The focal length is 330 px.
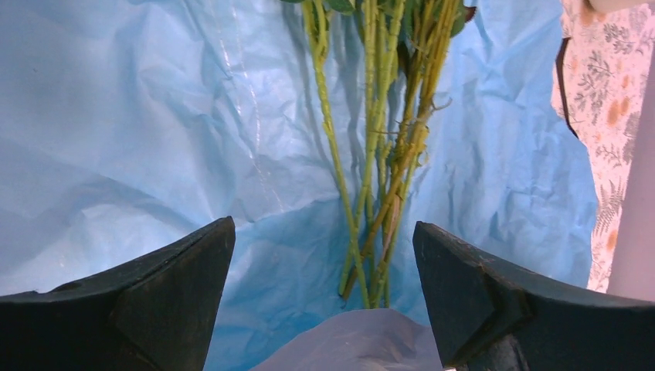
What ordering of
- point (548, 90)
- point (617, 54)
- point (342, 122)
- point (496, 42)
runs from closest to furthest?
point (342, 122) < point (496, 42) < point (548, 90) < point (617, 54)

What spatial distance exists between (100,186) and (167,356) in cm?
12.7

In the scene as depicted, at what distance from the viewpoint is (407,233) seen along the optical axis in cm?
30.4

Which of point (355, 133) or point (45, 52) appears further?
point (355, 133)

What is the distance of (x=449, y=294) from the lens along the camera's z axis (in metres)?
0.107

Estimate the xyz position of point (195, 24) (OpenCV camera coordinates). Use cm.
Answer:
(-7.6, -9.3, 18.6)

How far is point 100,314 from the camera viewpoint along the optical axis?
0.063 metres

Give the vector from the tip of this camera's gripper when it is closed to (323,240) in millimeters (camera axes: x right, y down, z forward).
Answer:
(-2, 21, 107)

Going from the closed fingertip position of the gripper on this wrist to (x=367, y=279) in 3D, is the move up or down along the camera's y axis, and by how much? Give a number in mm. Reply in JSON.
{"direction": "down", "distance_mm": 57}

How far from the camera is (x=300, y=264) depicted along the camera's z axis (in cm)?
25.2

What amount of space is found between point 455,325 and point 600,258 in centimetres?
65.3

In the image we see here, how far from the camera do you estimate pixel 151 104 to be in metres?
0.183

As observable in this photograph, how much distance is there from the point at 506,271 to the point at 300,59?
18.4 cm

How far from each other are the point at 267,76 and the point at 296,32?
3.6 centimetres

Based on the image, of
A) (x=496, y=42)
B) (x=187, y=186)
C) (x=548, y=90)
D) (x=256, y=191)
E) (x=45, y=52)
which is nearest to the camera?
(x=45, y=52)

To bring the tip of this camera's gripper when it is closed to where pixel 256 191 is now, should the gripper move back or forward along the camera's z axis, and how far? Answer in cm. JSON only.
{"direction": "forward", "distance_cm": 7.2}

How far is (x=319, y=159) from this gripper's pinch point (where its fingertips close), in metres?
0.098

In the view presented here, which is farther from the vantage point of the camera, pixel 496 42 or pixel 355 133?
pixel 496 42

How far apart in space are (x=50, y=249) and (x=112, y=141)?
0.210 feet

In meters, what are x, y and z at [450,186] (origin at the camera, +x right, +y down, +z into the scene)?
(0.120, -0.002, 0.328)

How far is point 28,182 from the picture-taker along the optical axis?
16.1 centimetres

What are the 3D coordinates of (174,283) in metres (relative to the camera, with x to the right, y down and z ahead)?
(-0.044, 0.027, 0.093)

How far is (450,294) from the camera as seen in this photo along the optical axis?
107 mm

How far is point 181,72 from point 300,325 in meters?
0.199

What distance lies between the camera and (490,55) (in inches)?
12.81

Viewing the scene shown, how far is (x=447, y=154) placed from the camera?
317mm

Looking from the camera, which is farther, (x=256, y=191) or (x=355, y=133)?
(x=355, y=133)
